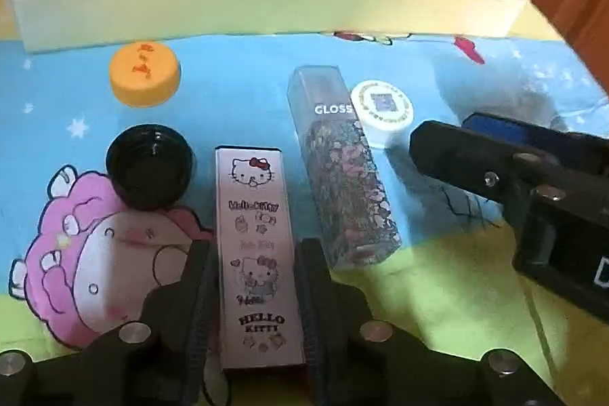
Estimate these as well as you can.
Question: If the black cap at (149, 165) were pushed sideways toward the image's middle, would it go right or left?
[A] right
[B] left
Answer: [A]

Question: If the photo were rotated a quarter turn clockwise, would the yellow cap at (143, 73) end up nearer the top or bottom?
[A] bottom
[B] top
Answer: [B]

